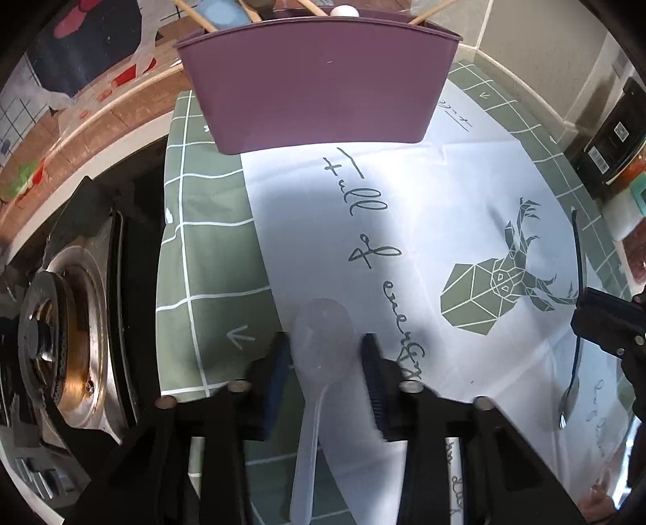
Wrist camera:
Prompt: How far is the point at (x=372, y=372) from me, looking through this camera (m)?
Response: 0.091

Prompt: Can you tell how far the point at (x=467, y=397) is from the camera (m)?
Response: 0.112

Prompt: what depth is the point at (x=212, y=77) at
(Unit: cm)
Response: 10.8

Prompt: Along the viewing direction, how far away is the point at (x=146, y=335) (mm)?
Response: 123

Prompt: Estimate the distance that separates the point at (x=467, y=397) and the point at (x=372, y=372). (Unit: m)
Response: 0.074

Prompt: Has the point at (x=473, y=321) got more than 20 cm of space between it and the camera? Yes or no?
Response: no

